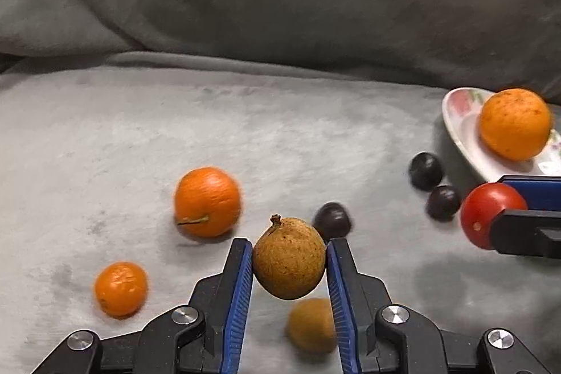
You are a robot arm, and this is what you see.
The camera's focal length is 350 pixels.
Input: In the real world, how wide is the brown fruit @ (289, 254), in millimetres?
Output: 24 mm
